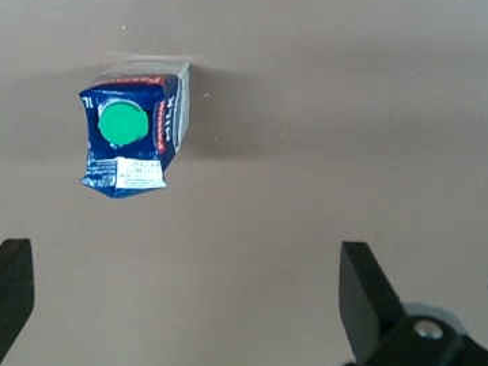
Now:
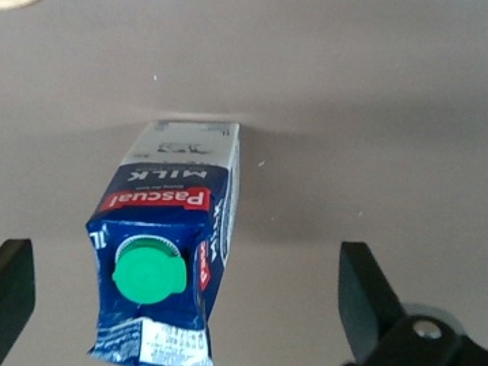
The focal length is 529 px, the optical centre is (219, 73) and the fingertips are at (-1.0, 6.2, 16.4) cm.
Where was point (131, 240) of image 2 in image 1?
[111, 102]
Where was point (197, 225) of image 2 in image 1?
[155, 93]
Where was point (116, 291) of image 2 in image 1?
[100, 136]
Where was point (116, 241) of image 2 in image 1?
[100, 103]
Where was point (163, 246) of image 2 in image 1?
[133, 105]
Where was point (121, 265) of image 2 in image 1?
[104, 117]
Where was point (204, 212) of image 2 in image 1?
[160, 87]
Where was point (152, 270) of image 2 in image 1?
[124, 120]
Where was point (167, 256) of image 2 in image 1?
[135, 110]
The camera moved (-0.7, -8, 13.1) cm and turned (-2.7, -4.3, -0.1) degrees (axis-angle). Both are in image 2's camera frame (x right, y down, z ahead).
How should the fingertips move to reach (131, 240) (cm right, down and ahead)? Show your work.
Same point in image 1: (111, 102)
Lens distortion: small
Without the rotation = (111, 102) rotated by (2.7, 4.3, 0.1) degrees = (152, 77)
Disparity in y = 77 - 240 = -163 px
Pixels from centre = 77 - 73 = 4 px
Depth = (focal length * move down - pixels from centre * move ahead) / disparity = (529 * (-8) - 4 * 13.1) / (-163) = (-4232 - 52.4) / (-163) = -4284.4 / (-163) = 26.3 cm
Right of the camera = (x - centre x) * depth / focal length = (131 - 219) * 26.3 / 529 = -4.4 cm
Down from the camera = (y - centre y) * depth / focal length = (240 - 73) * 26.3 / 529 = 8.3 cm
Offset = (right, down, depth) - fingertips = (-4.4, 8.3, 26.3) - (-1.0, 6.2, 16.4) = (-3.4, 2.1, 9.9) cm
Would closing now pinch that exact spot? no
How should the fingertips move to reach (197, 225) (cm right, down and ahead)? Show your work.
Same point in image 1: (155, 93)
Lens distortion: small
Without the rotation = (155, 93) rotated by (2.7, 4.3, 0.1) degrees = (195, 68)
Disparity in y = 68 - 225 = -157 px
Pixels from centre = 68 - 73 = -5 px
Depth = (focal length * move down - pixels from centre * move ahead) / disparity = (529 * (-8) - (-5) * 13.1) / (-157) = (-4232 - (-65.5)) / (-157) = -4166.5 / (-157) = 26.5 cm
Right of the camera = (x - centre x) * depth / focal length = (197 - 219) * 26.5 / 529 = -1.1 cm
Down from the camera = (y - centre y) * depth / focal length = (225 - 73) * 26.5 / 529 = 7.6 cm
Offset = (right, down, depth) - fingertips = (-1.1, 7.6, 26.5) - (-1.0, 6.2, 16.4) = (-0.1, 1.4, 10.1) cm
Would closing now pinch that exact spot? no
